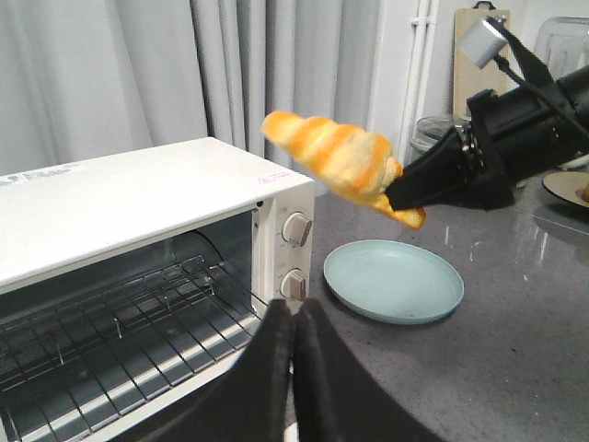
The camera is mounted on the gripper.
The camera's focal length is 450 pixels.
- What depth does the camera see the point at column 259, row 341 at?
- From the viewpoint of this photo, the point at column 259, row 341 is 8.9 cm away.
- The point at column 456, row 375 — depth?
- Looking through the camera, the point at column 456, row 375 is about 51.0 cm away.
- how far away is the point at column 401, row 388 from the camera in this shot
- The camera is separated from the point at column 401, row 388 by 49.1 cm.
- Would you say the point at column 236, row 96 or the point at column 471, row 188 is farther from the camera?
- Of the point at column 236, row 96 and the point at column 471, row 188, the one with the larger depth is the point at column 236, row 96.
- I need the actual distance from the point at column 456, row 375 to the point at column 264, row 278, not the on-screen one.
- The point at column 264, row 278 lies at a distance from the point at column 456, row 375 of about 23.9 cm.
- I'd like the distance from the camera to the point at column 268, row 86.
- Relative to the camera, the point at column 268, row 86 sits at a depth of 79.2 cm.
